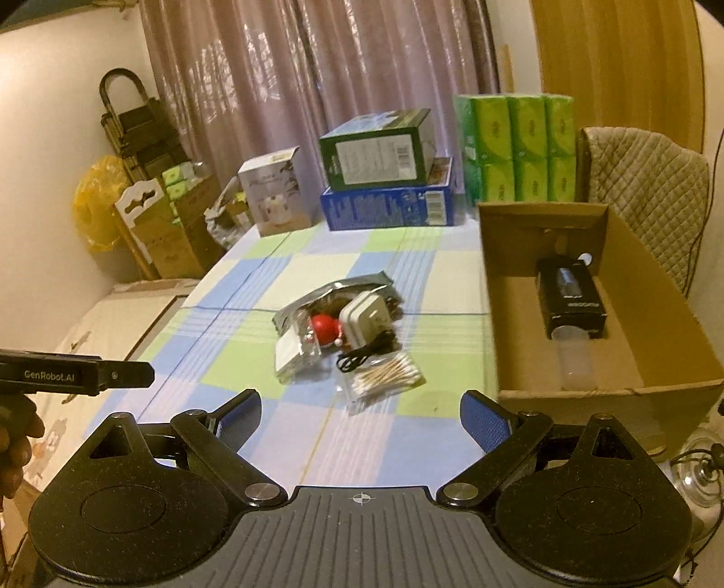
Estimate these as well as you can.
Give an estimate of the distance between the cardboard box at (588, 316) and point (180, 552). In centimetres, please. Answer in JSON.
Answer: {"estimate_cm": 44.4}
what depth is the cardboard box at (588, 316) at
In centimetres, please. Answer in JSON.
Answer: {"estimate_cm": 35.3}
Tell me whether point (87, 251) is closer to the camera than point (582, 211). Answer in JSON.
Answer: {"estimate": false}
